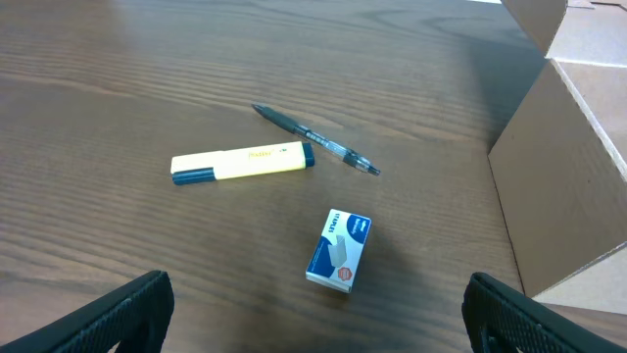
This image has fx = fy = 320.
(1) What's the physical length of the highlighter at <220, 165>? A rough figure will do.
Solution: around 12 centimeters
